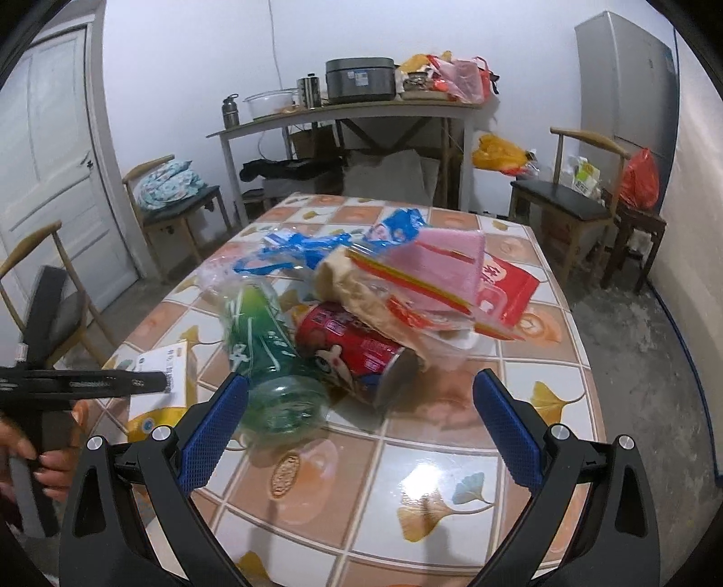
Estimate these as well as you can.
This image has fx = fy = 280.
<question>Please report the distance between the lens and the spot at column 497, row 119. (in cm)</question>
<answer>156.9 cm</answer>
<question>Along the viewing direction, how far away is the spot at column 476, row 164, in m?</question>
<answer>1.553 m</answer>
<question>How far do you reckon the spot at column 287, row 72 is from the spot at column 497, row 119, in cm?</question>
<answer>181.1 cm</answer>
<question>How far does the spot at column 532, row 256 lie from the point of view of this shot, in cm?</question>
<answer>39.1 cm</answer>
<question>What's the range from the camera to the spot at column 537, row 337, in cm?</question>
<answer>26.0 cm</answer>
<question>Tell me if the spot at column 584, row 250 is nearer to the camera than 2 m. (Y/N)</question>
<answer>Y</answer>
